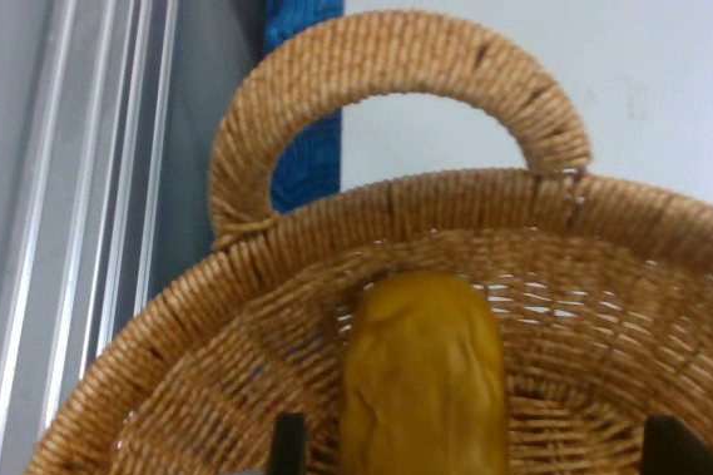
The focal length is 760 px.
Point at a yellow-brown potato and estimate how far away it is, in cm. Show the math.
Pixel: (425, 412)
Opposite edges: (341, 417), (507, 412)
Size in the image = sqrt((507 - 341)**2 + (417 - 412)**2) = 166 px
Real size ~ 4.7 cm
Distance = focal length * real size / size in the image = 760 * 4.7 / 166 = 21.5 cm
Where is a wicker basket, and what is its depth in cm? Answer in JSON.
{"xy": [612, 278], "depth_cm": 22.5}
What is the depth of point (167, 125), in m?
0.495
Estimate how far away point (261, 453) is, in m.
0.263
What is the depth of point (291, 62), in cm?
18.8
